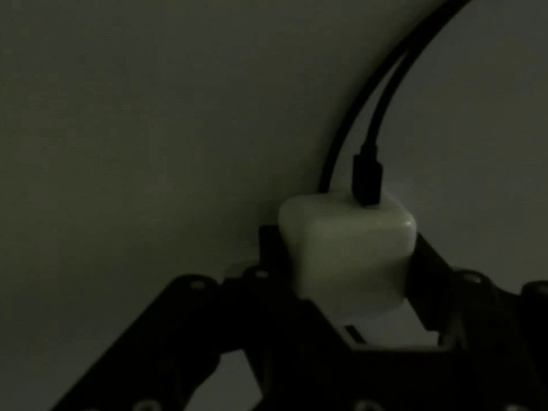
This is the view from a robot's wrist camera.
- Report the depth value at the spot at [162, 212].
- 16.6 centimetres
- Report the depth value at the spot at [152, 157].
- 15.7 centimetres
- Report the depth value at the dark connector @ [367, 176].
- 14.0 centimetres
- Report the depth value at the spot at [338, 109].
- 15.1 centimetres
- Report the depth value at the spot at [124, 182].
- 16.0 centimetres
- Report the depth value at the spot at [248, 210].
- 16.7 centimetres
